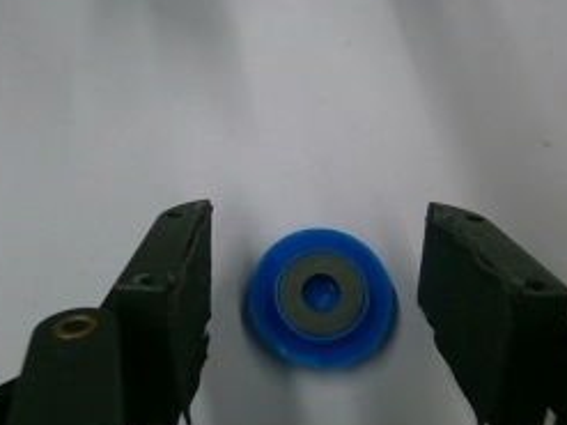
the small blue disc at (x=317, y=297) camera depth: 10.3cm
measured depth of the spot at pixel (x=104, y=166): 12.2cm
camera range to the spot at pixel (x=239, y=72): 13.4cm
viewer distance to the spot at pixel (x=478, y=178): 12.2cm
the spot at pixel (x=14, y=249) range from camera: 11.3cm
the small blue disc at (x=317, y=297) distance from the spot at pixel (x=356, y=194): 2.9cm
